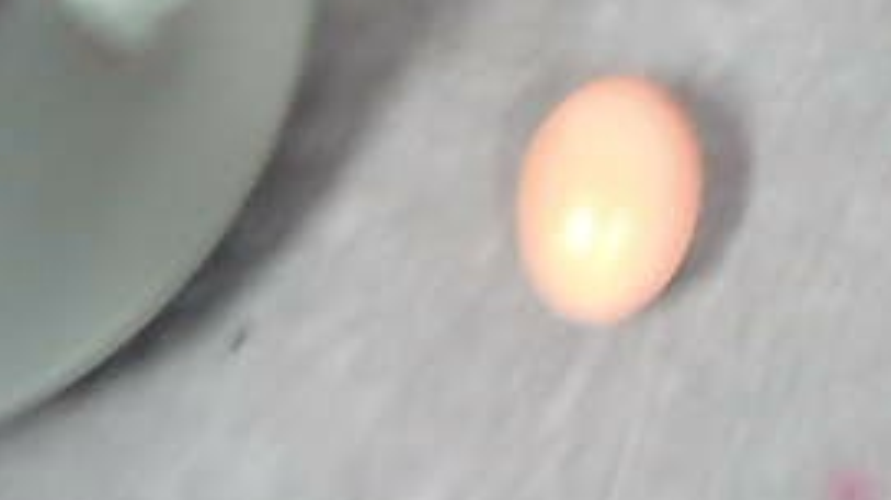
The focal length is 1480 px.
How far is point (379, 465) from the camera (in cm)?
36.7
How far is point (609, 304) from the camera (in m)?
0.343
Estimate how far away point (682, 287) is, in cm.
36.2
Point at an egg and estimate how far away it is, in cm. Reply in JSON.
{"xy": [606, 199], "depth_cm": 33.9}
